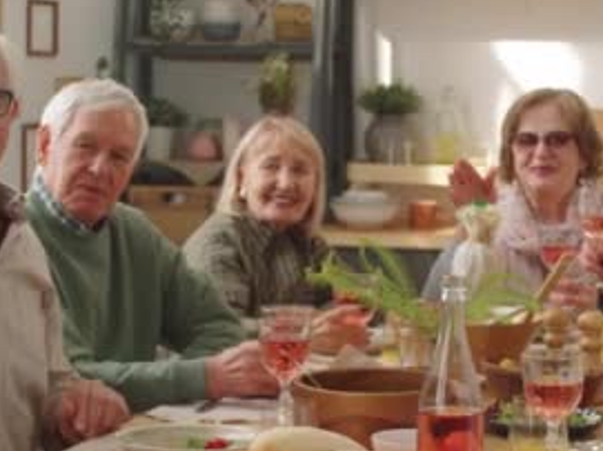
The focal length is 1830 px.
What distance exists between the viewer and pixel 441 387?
211 centimetres

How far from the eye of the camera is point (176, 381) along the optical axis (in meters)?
2.90

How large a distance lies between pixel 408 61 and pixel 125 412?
368 cm

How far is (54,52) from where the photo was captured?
561 centimetres

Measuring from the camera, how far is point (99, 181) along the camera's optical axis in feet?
10.7

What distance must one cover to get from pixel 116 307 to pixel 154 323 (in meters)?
0.10

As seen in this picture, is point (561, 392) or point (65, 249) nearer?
point (561, 392)

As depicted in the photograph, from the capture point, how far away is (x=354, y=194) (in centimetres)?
591

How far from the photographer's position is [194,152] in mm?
6044

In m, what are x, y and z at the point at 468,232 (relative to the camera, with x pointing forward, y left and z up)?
(3.88, -0.36, -0.01)

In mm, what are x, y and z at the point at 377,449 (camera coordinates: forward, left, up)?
(2292, -95, -283)

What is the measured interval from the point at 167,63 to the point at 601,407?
12.2 feet

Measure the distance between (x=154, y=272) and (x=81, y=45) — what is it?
8.30ft

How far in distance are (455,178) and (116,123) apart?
4.44 feet

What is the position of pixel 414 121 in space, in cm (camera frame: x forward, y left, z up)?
(618, -38, 35)

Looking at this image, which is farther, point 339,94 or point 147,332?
point 339,94

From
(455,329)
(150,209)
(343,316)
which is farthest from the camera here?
(150,209)

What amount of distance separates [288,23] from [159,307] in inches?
109

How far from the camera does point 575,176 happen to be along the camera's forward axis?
13.6ft

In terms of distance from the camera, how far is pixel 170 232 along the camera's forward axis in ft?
18.9

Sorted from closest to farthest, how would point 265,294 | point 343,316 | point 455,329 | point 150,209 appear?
point 455,329 → point 343,316 → point 265,294 → point 150,209

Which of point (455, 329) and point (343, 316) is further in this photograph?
point (343, 316)

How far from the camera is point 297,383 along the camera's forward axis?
7.89 feet
